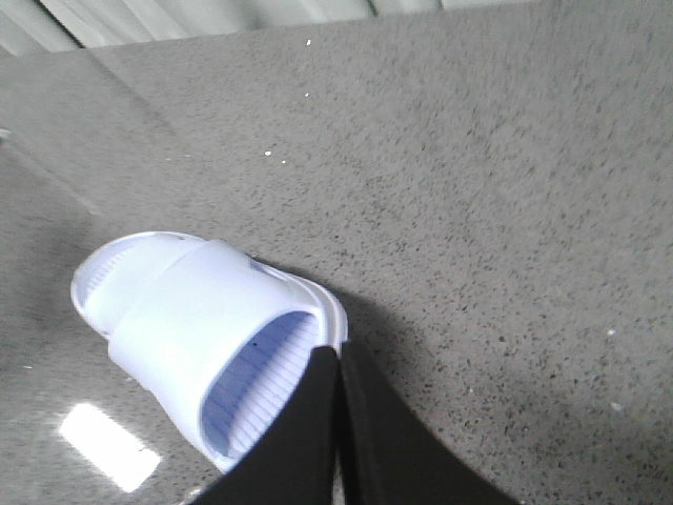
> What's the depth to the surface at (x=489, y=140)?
approx. 36.1cm
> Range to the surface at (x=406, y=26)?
approx. 47.8cm
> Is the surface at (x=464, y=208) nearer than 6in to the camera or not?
no
